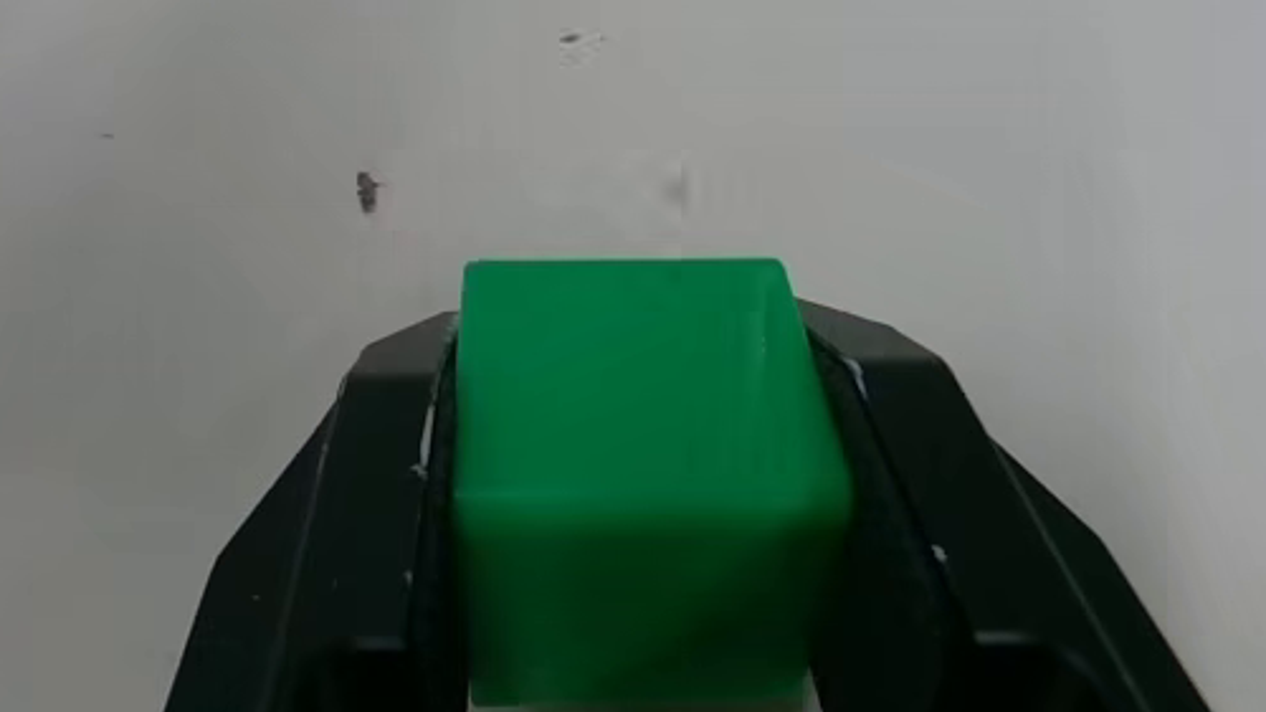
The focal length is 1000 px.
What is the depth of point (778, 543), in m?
0.07
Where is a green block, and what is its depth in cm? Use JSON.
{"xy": [651, 462], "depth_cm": 7.0}
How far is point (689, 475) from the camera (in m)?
0.07
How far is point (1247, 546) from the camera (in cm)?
9.3
